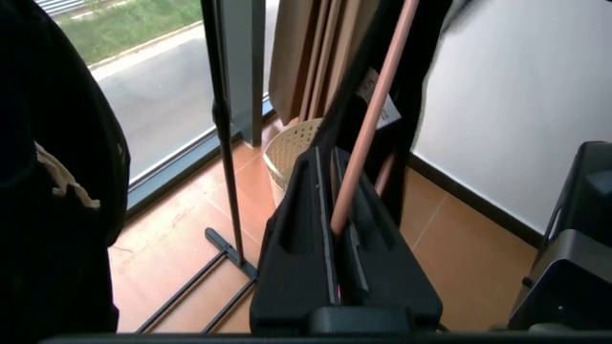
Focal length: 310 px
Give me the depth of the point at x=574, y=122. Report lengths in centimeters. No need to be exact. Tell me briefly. The distance from the camera to the point at x=574, y=122 is 105 centimeters.
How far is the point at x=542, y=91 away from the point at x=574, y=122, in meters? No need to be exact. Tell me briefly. From the point at x=542, y=91 to the point at x=574, y=122 it is 0.15 meters.
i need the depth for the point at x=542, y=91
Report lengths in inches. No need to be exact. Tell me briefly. Seen from the camera, the point at x=542, y=91 lies at a depth of 41 inches.
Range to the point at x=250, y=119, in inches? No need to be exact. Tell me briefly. The distance from the camera to the point at x=250, y=119 is 56 inches.
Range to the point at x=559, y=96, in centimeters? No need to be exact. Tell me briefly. From where the picture was taken, the point at x=559, y=96 is about 103 centimeters away.
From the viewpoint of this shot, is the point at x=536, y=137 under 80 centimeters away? no
